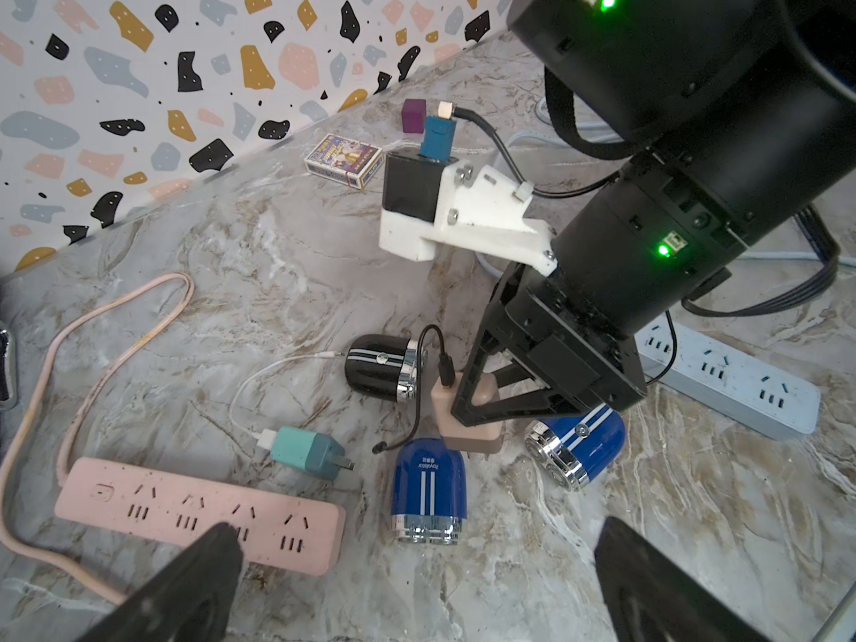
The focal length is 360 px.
blue shaver in frame ... yes
side offset the grey power strip @ (732,383) ... right by 25.4cm
the black shaver @ (382,367) left or right of hand ... left
pink power strip pixel ... (199,514)
